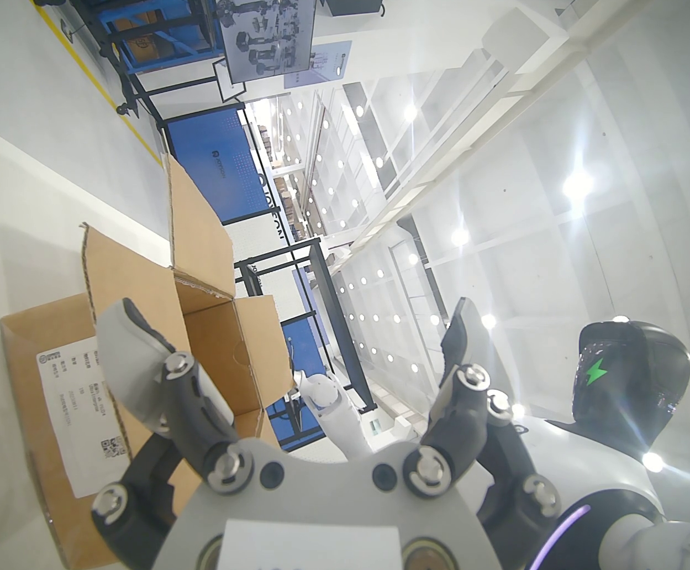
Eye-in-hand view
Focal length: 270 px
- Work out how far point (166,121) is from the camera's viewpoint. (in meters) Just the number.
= 3.02
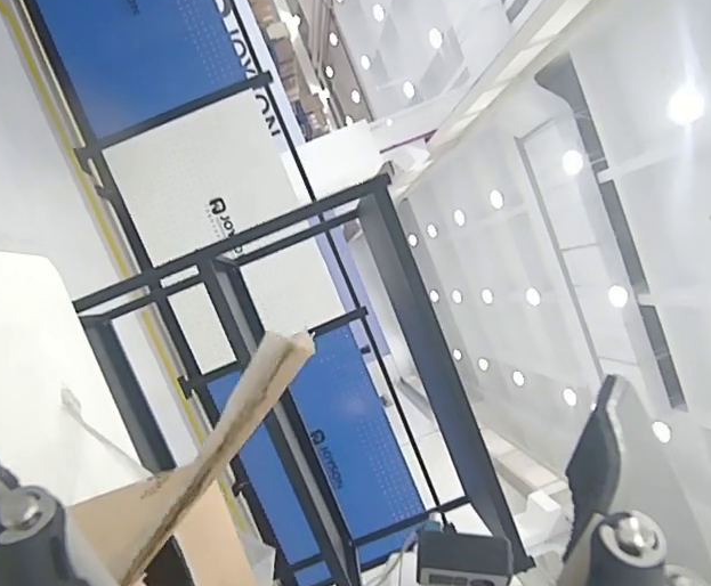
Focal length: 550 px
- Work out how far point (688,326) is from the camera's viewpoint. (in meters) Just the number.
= 5.13
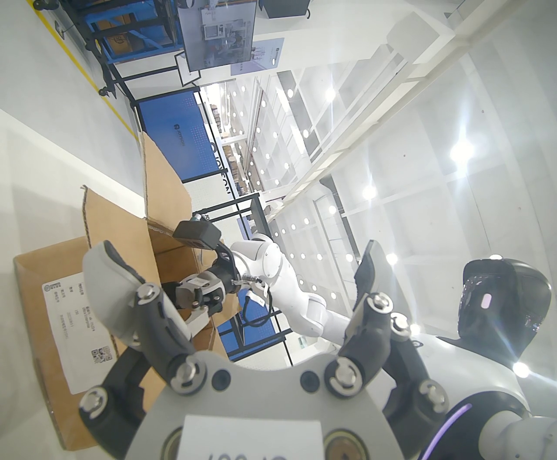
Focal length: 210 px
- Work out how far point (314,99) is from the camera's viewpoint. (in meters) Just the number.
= 5.09
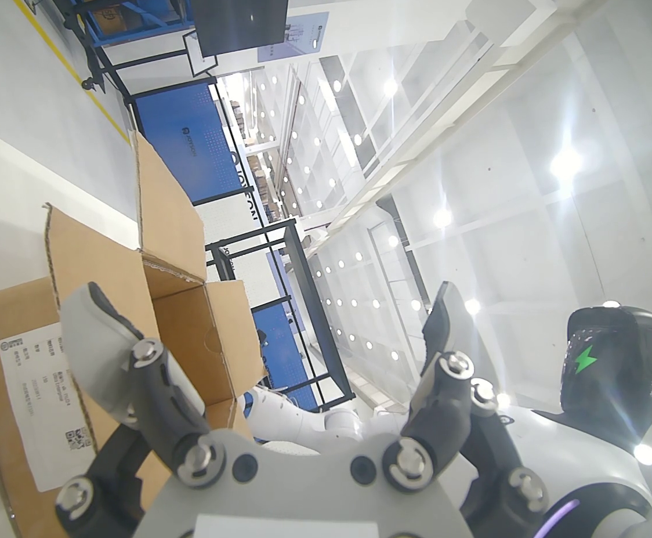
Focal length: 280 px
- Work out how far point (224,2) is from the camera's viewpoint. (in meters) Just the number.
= 1.91
